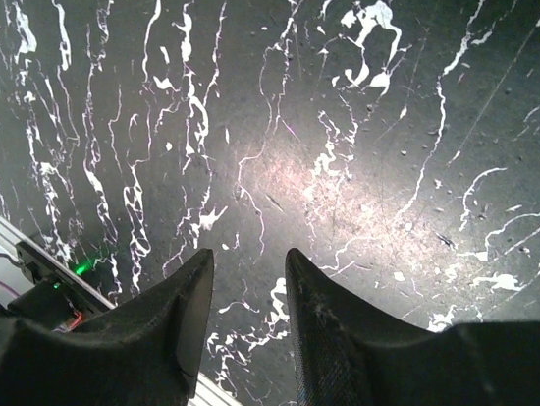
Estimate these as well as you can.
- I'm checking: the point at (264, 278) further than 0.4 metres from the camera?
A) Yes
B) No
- B
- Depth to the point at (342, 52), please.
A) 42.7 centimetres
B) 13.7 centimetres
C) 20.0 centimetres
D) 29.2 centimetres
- C
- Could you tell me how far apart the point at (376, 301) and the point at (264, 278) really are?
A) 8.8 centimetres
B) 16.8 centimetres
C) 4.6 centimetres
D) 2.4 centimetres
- A
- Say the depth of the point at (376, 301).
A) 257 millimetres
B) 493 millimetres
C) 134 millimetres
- A
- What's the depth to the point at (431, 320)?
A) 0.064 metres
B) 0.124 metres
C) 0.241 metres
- C
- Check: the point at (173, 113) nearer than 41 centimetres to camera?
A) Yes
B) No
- A
